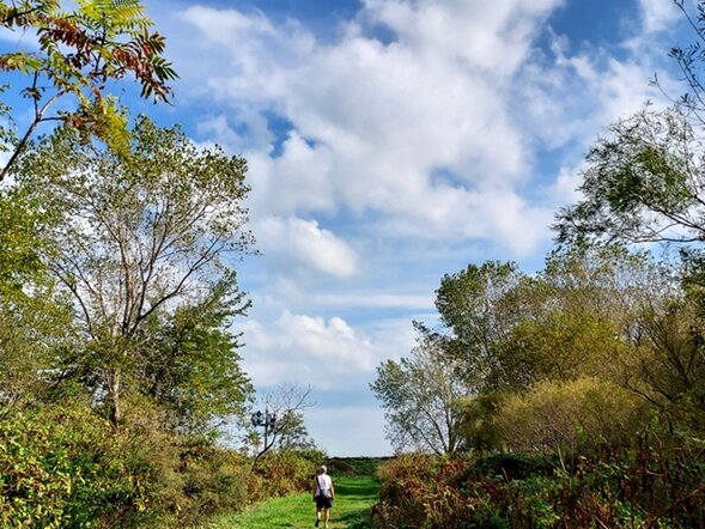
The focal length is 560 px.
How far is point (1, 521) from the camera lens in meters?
4.87

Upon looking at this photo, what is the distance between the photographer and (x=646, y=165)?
39.4 ft

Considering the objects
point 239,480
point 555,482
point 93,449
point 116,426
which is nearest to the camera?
point 555,482

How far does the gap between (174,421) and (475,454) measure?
18023mm

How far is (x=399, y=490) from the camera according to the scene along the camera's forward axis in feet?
55.1

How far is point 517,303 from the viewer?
34035 millimetres

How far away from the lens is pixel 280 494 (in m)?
28.7

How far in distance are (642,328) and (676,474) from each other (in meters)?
14.7

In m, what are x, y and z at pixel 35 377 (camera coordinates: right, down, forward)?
(-7.77, 2.78, 13.60)

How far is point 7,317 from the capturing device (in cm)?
1860

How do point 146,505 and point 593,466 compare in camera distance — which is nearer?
point 593,466

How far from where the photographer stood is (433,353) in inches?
1596

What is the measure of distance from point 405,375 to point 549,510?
36730 millimetres

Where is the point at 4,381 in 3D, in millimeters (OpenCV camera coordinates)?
(-6621, 2224, 10532)

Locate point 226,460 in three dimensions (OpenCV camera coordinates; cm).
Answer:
(-404, 630, 1786)

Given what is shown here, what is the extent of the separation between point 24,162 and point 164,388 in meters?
9.26

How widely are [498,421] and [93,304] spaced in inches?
703

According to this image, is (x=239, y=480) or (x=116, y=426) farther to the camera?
(x=239, y=480)

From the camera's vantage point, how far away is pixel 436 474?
18.0 m

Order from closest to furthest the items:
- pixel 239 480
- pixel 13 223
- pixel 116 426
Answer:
1. pixel 116 426
2. pixel 13 223
3. pixel 239 480

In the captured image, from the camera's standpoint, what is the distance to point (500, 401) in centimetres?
2729

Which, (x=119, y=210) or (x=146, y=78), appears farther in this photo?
(x=119, y=210)

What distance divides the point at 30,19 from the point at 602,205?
1196 centimetres
